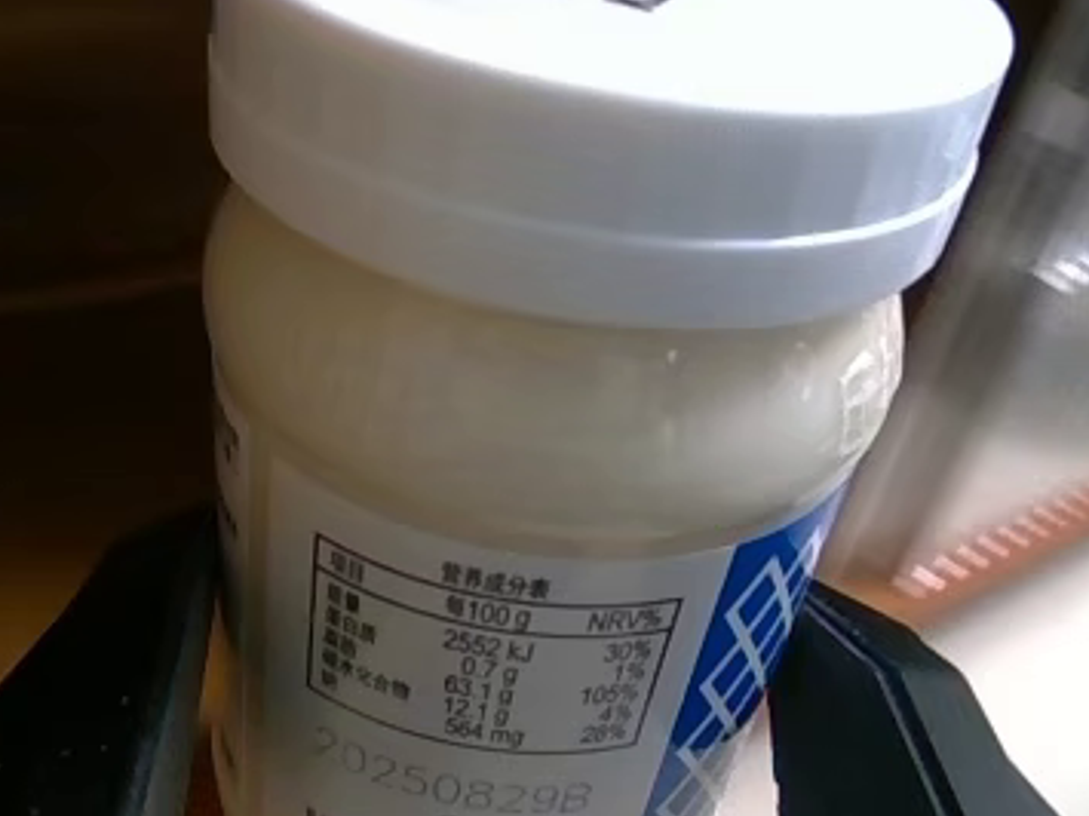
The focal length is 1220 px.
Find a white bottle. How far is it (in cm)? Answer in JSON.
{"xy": [599, 151], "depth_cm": 6.2}
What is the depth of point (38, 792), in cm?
7.1
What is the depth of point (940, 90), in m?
0.07
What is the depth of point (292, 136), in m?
0.07
